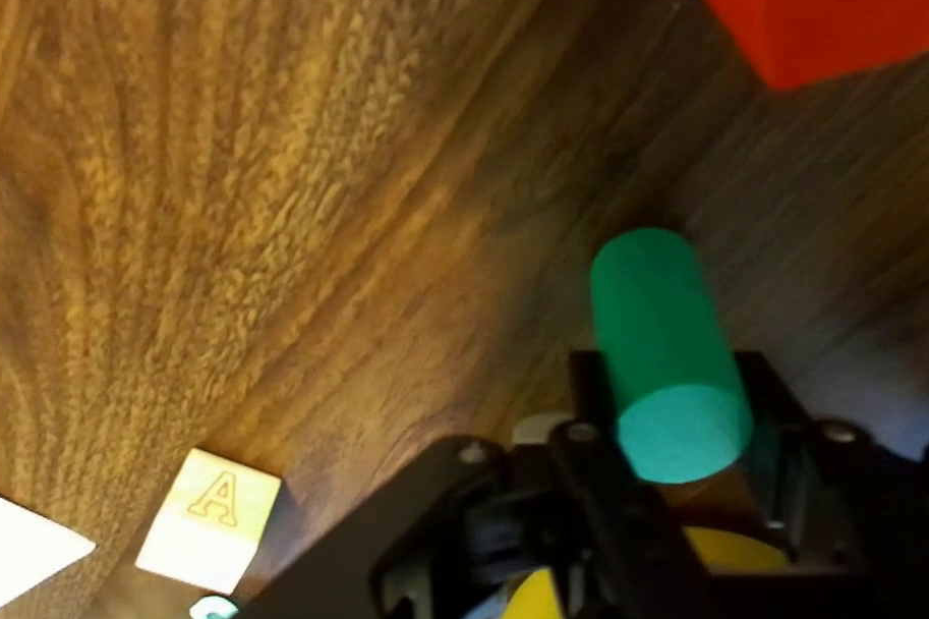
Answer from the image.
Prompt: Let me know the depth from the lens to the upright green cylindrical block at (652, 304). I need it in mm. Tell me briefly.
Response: Looks like 160 millimeters.

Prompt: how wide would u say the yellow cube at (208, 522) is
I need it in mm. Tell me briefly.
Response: The yellow cube at (208, 522): about 32 millimeters.

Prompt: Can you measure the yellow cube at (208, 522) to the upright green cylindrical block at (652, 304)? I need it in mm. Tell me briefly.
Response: Straight line: 156 millimeters.

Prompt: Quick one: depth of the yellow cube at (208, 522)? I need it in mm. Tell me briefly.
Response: It's about 228 millimeters away.

